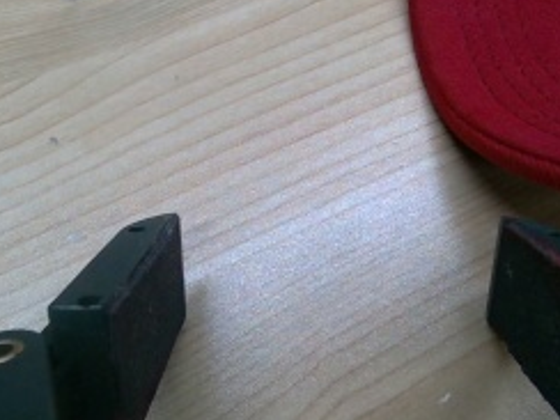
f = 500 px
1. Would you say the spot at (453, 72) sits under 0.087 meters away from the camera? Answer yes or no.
No.
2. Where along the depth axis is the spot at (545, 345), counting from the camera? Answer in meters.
Approx. 0.095 meters.
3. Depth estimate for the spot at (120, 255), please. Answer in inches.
Approx. 3.4 inches.
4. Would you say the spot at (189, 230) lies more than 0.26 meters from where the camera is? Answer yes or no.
No.
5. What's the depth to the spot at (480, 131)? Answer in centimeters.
Approx. 16.6 centimeters.
